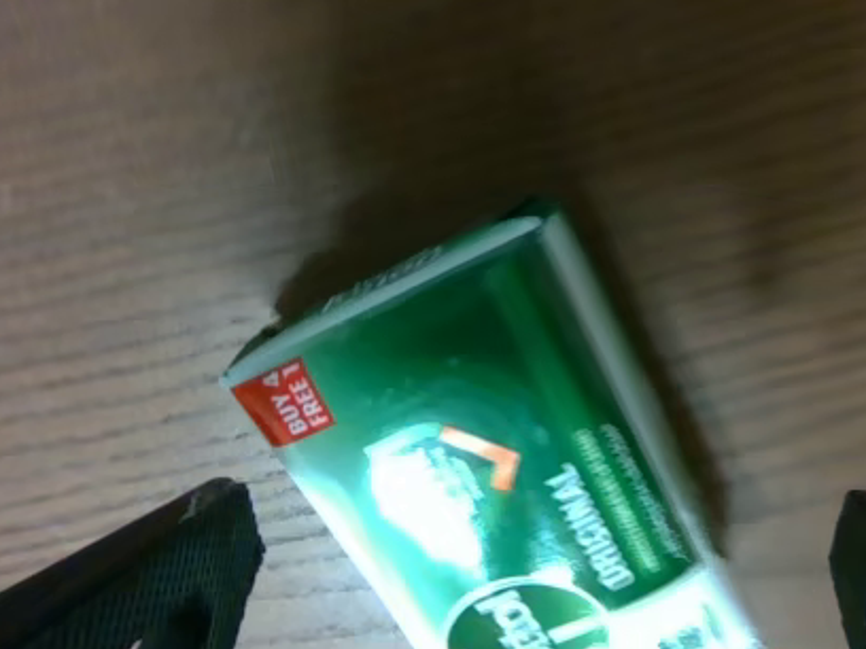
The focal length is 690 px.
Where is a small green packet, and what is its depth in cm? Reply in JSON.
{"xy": [448, 401], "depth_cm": 9.6}
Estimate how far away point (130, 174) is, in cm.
11.5
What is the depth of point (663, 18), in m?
0.109
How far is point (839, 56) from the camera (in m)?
0.111
